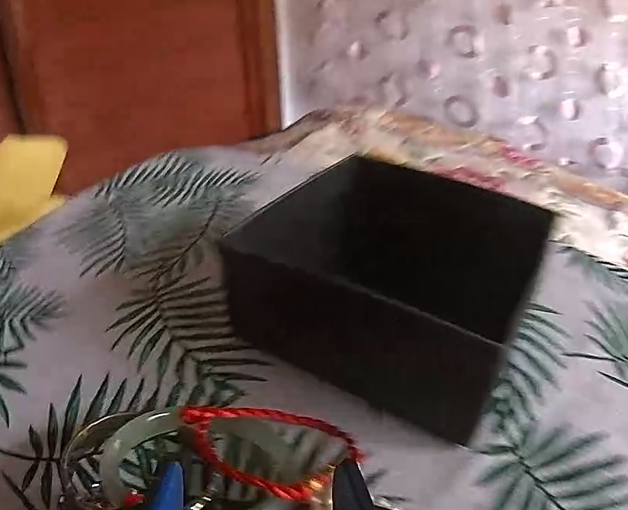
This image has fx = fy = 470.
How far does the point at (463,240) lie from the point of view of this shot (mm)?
about 262 mm

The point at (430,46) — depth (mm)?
about 1922 mm

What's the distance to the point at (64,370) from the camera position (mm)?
about 212 mm

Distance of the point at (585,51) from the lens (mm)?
about 1572 mm

